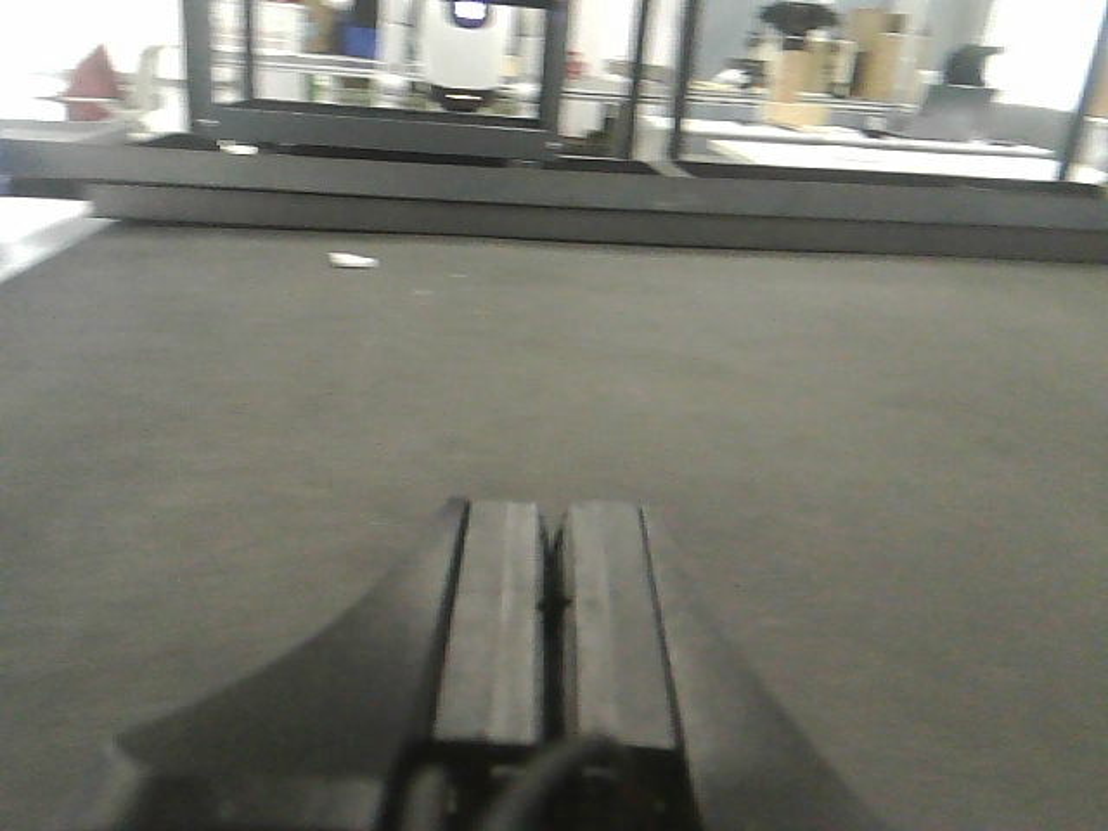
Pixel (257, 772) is 0.171 m above the table.
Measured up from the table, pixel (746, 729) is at 0.167 m.
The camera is 0.221 m above the table.
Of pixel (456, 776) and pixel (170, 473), pixel (170, 473) is lower.
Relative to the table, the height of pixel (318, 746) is 0.170 m.
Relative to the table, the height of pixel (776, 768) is 0.167 m.
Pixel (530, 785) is 0.165 m above the table.
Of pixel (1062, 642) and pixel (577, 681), pixel (1062, 642) is lower.
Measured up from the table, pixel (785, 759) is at 0.167 m.
